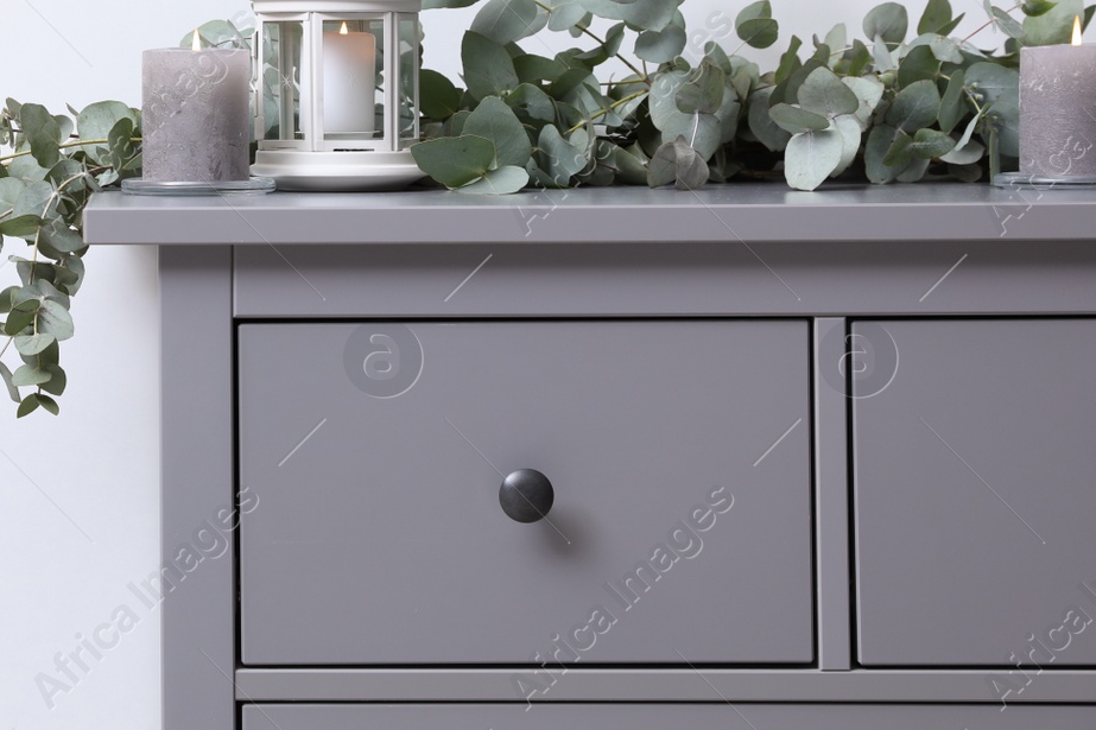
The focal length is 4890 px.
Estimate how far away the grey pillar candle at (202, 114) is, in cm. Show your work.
Edges: (195, 50), (195, 181)
True size ≈ 8.6 cm
Size in the image = 181 - 50 = 131 px
Distance from the camera = focal length * true size / size in the image = 4890 * 8.6 / 131 = 321.0 cm
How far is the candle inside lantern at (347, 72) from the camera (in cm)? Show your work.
Edges: (349, 21), (352, 137)
True size ≈ 7.9 cm
Size in the image = sqrt((352 - 349)^2 + (137 - 21)^2) = 116 px
Distance from the camera = focal length * true size / size in the image = 4890 * 7.9 / 116 = 333.0 cm
